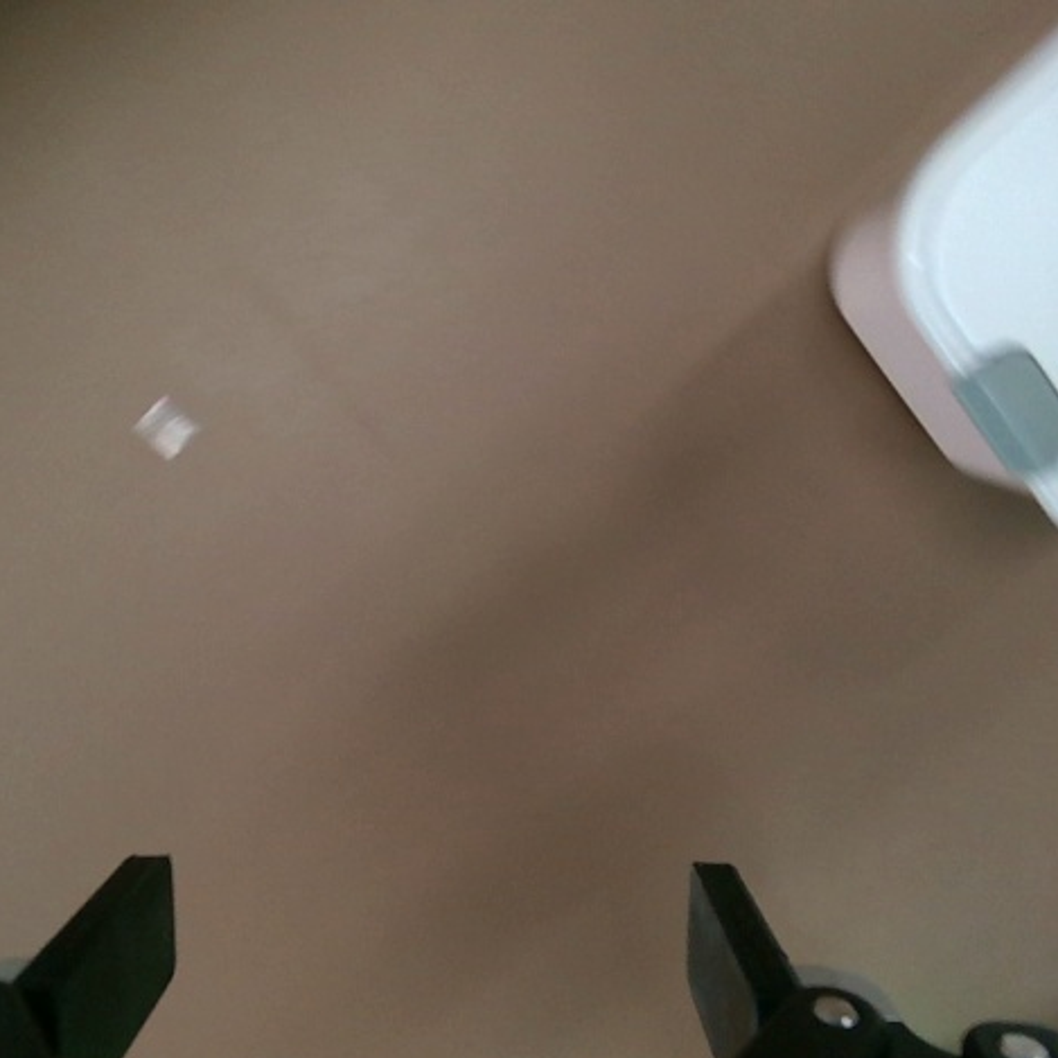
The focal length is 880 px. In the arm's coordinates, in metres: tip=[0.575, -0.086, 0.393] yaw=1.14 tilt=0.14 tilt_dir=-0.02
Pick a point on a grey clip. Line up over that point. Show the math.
Grey clip: pixel (1018, 407)
Spot straight below the gripper: (437, 521)
Error right in the picture: about 0.278 m
Error up in the picture: about 0.067 m
Picture right, in the arm's axes = (cos(yaw), sin(yaw)) = (cos(1.14), sin(1.14)) = (0.418, 0.909)
Picture up, in the arm's axes = (-sin(yaw), cos(yaw)) = (-0.909, 0.418)
Move = error right * picture right + error up * picture up = 0.278 * (0.418, 0.909) + 0.067 * (-0.909, 0.418) = (0.055, 0.281) m
Target = tip + move = (0.575, -0.086) + (0.055, 0.281) = (0.630, 0.195) m
Length of the move = sqrt(0.055^2 + 0.281^2) = 0.286 m
Lined up to begin with (within 0.02 m)? 0.286 >= 0.02, so no
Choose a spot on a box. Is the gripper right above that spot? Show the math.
Box: pixel (1047, 339)
Spot straight below the gripper: (437, 521)
Error right in the picture: about 0.285 m
Error up in the picture: about 0.098 m
Picture right, in the arm's axes = (cos(yaw), sin(yaw)) = (cos(1.14), sin(1.14)) = (0.418, 0.909)
Picture up, in the arm's axes = (-sin(yaw), cos(yaw)) = (-0.909, 0.418)
Move = error right * picture right + error up * picture up = 0.285 * (0.418, 0.909) + 0.098 * (-0.909, 0.418) = (0.030, 0.300) m
Target = tip + move = (0.575, -0.086) + (0.030, 0.300) = (0.605, 0.214) m
Length of the move = sqrt(0.030^2 + 0.300^2) = 0.301 m
Lined up (within 0.02 m)? 0.301 >= 0.02, so no
